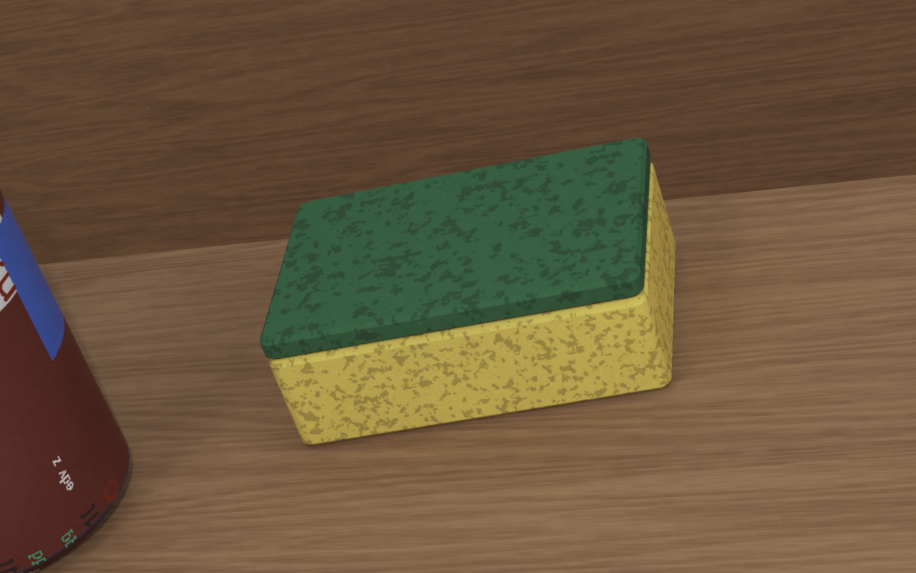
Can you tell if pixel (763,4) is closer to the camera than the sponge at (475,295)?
No.
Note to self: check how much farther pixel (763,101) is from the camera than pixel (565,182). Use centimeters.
Looks like 32.2 centimetres.
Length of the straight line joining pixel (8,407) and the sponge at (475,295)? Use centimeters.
The distance is about 11.1 centimetres.
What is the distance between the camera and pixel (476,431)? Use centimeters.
Depth: 50.5 centimetres.
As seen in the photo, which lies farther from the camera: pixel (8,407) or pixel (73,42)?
I'd go with pixel (73,42).
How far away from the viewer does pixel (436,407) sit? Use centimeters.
Pixel (436,407) sits about 50.5 centimetres away.
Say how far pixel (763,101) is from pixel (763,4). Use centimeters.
Around 4.5 centimetres.
